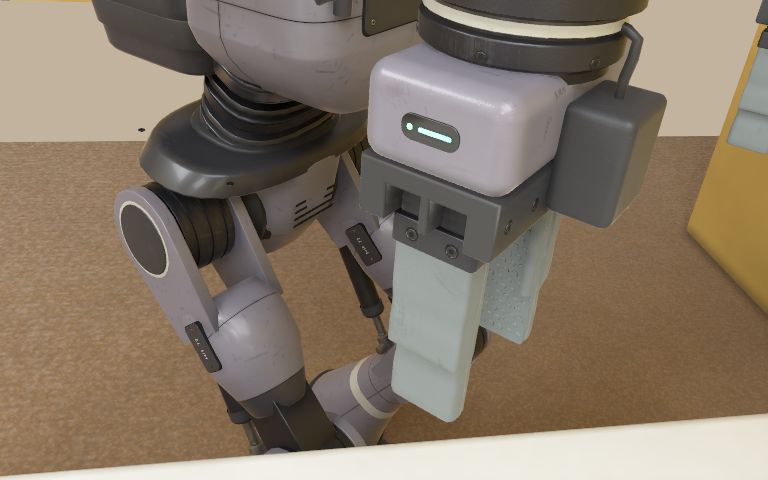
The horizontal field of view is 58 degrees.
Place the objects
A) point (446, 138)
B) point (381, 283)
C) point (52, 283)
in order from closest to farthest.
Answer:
1. point (446, 138)
2. point (381, 283)
3. point (52, 283)

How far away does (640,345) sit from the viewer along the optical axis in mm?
1724

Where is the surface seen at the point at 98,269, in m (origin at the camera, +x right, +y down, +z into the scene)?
(-0.761, 0.079, 1.846)

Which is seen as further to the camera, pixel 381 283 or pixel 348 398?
pixel 348 398

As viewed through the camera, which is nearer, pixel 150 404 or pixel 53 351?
pixel 150 404

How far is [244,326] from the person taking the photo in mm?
803

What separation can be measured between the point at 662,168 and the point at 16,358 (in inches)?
86.38

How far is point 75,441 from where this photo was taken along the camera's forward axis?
4.499 ft

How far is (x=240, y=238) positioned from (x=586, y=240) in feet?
4.911

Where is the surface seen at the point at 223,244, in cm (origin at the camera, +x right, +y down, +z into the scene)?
(-19.6, 0.5, 84.6)

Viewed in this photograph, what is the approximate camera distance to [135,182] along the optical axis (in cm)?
224.9

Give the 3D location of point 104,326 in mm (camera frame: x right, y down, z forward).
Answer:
(-670, 207, 1659)

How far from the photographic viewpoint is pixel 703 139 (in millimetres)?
2836

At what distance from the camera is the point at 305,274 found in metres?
1.886

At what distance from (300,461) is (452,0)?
38.0 centimetres

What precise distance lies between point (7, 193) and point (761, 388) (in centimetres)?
217.0

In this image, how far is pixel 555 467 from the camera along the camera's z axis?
1.627 ft

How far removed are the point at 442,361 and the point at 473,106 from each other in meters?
0.098

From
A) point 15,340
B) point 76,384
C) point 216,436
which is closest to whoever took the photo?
point 216,436

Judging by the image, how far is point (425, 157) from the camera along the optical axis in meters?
0.196

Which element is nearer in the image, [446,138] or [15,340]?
[446,138]

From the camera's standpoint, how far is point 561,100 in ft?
0.639
